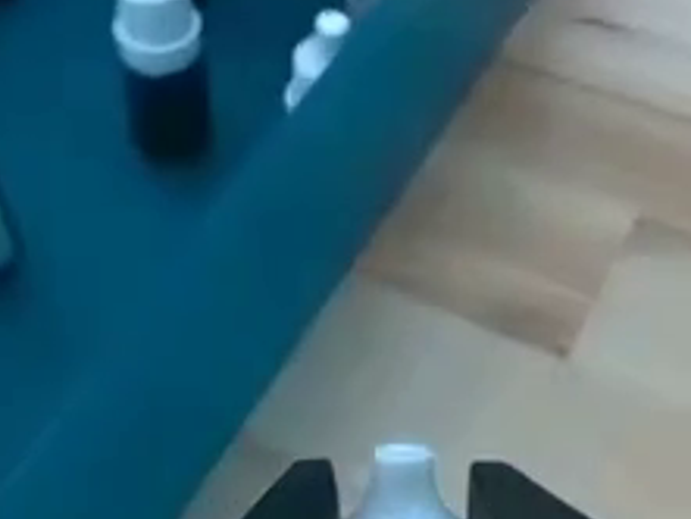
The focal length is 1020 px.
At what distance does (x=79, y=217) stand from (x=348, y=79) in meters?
0.10

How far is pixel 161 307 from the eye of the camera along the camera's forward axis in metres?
0.13

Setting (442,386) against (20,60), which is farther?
(20,60)

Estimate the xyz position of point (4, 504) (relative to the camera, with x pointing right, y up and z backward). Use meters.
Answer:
(-0.039, -0.028, -0.113)

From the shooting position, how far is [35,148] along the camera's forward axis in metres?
0.24

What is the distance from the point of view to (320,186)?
169 mm

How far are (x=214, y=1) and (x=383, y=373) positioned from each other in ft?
0.42

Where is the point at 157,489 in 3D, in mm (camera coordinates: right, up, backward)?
(-30, -37, -159)

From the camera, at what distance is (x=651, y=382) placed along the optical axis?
0.20m

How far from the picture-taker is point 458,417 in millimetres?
194

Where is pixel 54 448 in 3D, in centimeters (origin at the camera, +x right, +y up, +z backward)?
(-3.5, -2.2, -11.8)

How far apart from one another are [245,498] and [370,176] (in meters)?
0.07

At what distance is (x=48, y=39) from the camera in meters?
0.27

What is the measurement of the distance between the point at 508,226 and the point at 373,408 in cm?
5.5

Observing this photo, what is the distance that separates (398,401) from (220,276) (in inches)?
2.50

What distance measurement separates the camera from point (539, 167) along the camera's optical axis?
0.24 m

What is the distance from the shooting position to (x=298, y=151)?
15.1cm

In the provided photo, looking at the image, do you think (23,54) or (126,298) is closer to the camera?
(126,298)

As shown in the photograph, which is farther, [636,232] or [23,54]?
[23,54]

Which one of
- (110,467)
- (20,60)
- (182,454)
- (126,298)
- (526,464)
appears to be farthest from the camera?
(20,60)

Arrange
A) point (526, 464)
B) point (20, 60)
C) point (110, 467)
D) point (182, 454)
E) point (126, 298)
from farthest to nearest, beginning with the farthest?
1. point (20, 60)
2. point (126, 298)
3. point (526, 464)
4. point (182, 454)
5. point (110, 467)

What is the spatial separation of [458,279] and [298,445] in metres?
0.05

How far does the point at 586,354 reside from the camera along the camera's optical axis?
0.20 meters
